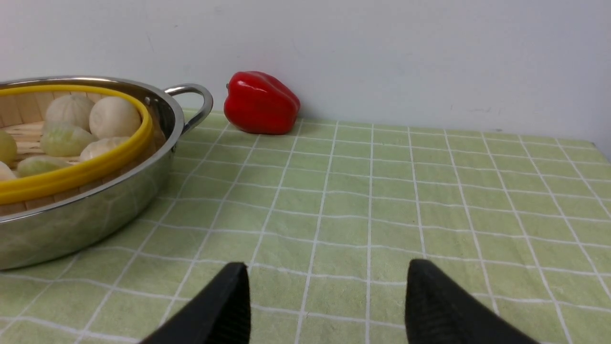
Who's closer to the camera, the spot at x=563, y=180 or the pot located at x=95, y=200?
the pot located at x=95, y=200
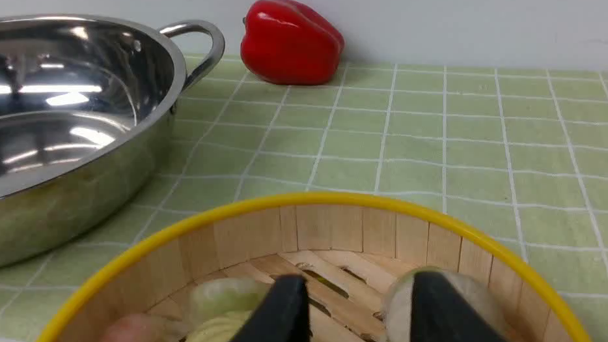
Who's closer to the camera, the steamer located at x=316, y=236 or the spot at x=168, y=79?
the steamer located at x=316, y=236
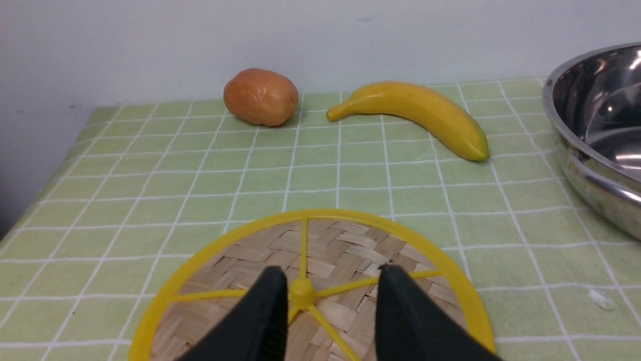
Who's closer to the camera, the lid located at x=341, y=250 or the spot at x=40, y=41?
the lid located at x=341, y=250
